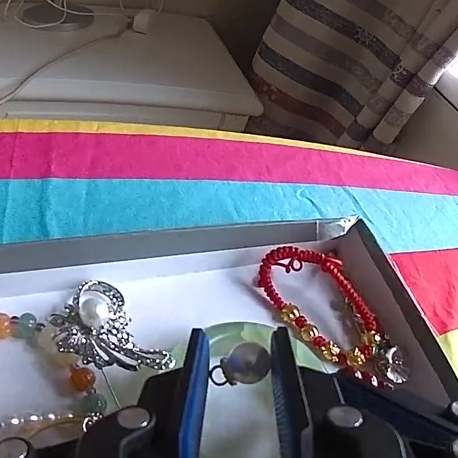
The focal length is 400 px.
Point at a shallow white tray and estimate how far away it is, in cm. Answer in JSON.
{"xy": [46, 258], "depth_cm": 15.1}
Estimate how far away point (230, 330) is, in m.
0.160
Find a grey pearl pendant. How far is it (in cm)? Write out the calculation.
Location: (249, 362)
Edge pixels: (245, 342), (245, 384)
Span in pixels = 384 − 342 = 42 px
Physical span ≈ 1.3 cm
Distance from the camera = focal length × physical span / span in pixels = 400 × 1.3 / 42 = 12.4 cm
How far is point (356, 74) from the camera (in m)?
0.678
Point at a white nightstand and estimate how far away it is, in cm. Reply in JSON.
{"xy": [112, 68], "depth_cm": 58.6}
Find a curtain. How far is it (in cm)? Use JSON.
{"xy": [406, 9], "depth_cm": 57.6}
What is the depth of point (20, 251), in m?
0.143
